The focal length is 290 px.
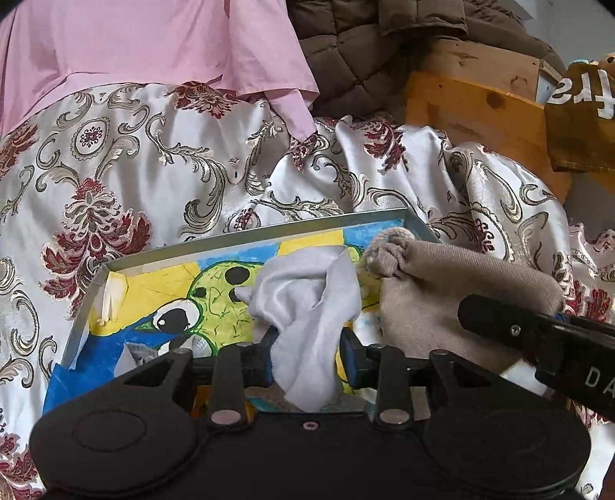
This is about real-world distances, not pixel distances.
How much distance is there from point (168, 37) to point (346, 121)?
0.53 meters

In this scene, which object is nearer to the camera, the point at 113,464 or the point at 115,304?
the point at 113,464

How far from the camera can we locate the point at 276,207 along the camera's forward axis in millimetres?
320

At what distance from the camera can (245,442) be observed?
0.173 feet

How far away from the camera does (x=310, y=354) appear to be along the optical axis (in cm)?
11.7

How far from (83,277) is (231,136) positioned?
257 mm

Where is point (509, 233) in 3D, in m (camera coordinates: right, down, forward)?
(0.186, -0.030, 0.224)

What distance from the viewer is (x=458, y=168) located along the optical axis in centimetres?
26.7

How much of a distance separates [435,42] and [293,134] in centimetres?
30.5

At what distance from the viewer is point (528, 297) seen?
120mm

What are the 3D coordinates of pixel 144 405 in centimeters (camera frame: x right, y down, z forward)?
(-4.2, 3.5, 5.7)

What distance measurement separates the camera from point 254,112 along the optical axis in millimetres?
375

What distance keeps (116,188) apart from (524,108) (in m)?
0.52

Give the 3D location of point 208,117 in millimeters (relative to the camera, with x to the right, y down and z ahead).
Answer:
(-137, -197, 332)

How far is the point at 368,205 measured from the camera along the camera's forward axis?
32.7cm

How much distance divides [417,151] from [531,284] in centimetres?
25.7

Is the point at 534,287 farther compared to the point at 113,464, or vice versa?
the point at 534,287

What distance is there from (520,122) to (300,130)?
32.8 cm

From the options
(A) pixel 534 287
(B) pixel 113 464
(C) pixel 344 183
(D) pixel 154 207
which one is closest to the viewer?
(B) pixel 113 464

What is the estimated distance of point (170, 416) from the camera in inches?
2.15

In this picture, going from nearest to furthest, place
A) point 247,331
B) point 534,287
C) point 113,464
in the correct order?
point 113,464, point 534,287, point 247,331

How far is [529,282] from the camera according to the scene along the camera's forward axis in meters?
0.12

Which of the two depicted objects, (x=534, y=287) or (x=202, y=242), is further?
(x=202, y=242)
